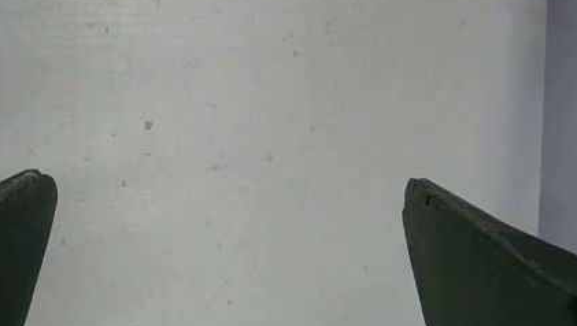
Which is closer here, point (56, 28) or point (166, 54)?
point (56, 28)

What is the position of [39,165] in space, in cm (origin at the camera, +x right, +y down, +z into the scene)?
(-10.9, 0.1, 25.2)

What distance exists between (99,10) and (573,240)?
0.676 metres

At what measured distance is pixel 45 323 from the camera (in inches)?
10.42

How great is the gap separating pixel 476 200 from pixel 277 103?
0.316 metres

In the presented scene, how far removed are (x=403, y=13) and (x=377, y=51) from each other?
0.046 m

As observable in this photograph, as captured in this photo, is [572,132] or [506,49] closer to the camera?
[506,49]

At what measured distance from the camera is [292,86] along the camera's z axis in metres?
0.374

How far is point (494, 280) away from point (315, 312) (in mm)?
334

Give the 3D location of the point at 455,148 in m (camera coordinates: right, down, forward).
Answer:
(0.152, -0.014, 0.557)

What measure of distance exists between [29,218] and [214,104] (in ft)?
0.653

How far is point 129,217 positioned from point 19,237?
167 millimetres

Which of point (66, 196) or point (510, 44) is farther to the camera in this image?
point (510, 44)

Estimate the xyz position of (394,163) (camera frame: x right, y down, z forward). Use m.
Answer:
(0.082, 0.000, 0.478)

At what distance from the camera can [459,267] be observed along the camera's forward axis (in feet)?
0.376

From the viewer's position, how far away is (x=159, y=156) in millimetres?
301

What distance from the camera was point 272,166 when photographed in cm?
36.8

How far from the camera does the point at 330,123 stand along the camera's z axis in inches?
16.09

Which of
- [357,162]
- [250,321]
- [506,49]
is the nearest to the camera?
[250,321]

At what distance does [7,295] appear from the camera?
121 millimetres

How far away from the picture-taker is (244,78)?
1.116 ft

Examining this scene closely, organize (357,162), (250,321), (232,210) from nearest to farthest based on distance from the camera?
1. (232,210)
2. (250,321)
3. (357,162)

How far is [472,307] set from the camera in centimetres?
10.9
